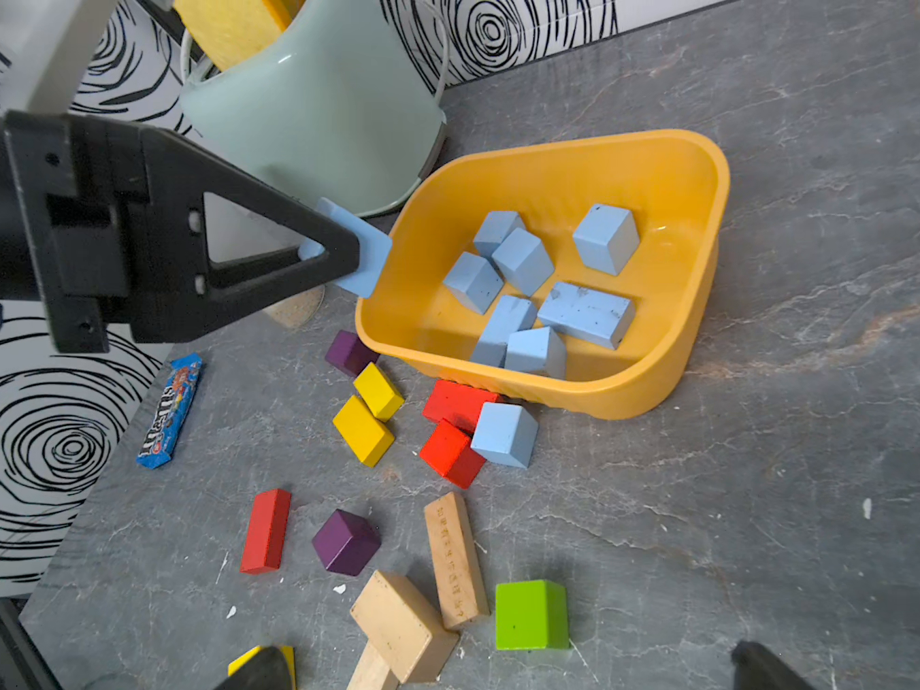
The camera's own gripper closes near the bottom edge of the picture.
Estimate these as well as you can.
**Question:** how much further forward from the fingertips to the red block @ (262, 556)
(Unit: centimeters)
**Answer:** 20.9 centimetres

**Question:** how far sideways is the red block @ (262, 556) from the tool tip
(Unit: centimeters)
**Answer:** left by 19.7 centimetres

**Question:** Please say whether the yellow plastic tub @ (656, 174) lies to the right of the robot's hand.
**Answer:** yes

**Question:** How far above or below the gripper's pointing line does the yellow plastic tub @ (656, 174) sit in the in-hand camera? (Unit: centimeters)
**Answer:** up by 8.1 centimetres

**Question:** What is the distance that the fingertips are from the green block @ (530, 605)? (Unit: centimeters)
**Answer:** 14.5 centimetres

**Question:** Determine the axial distance between the fingertips and the yellow plastic tub @ (656, 174). (Unit: centimeters)
**Answer:** 25.3 centimetres

